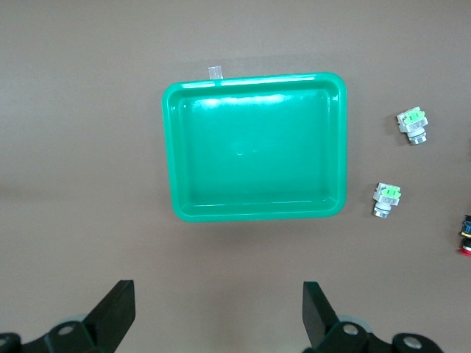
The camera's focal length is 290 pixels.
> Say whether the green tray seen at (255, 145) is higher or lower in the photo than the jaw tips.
In the photo, the green tray seen at (255, 145) appears higher than the jaw tips.
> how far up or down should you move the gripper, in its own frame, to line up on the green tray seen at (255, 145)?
You'd move 3.7 inches up.
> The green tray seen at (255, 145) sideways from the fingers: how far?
Should be 1.8 inches right.
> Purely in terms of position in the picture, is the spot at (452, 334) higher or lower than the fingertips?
The spot at (452, 334) is lower in the picture.
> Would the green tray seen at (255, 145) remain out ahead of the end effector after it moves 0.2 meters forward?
yes
